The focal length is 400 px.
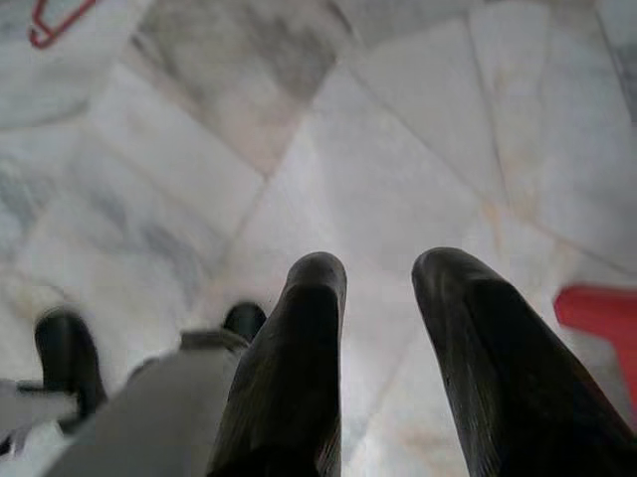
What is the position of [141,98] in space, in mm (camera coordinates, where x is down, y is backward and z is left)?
(-224, -650, 290)

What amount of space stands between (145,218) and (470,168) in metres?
0.537

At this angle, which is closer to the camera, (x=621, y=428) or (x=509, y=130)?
(x=621, y=428)

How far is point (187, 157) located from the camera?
645mm

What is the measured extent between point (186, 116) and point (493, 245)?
1.795 feet

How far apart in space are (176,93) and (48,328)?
40.5 centimetres

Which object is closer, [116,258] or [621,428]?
[621,428]

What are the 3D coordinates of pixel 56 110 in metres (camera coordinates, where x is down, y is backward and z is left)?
(-0.202, -0.639, 0.423)

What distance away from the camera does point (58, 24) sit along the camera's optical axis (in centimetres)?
65.1

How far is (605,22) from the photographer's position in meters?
0.722

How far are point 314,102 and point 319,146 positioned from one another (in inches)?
2.96

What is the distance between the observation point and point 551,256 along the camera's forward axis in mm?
673

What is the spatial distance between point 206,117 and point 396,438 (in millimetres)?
598

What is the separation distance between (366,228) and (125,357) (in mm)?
428

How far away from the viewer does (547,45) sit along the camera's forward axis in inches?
27.93

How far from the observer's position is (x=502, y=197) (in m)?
0.676

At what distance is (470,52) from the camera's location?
696 mm

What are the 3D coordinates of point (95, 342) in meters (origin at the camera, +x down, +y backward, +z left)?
(0.163, -0.615, 0.346)

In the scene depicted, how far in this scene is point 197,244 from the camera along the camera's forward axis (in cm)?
63.5

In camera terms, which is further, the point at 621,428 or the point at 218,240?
the point at 218,240

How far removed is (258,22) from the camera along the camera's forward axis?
0.672 metres
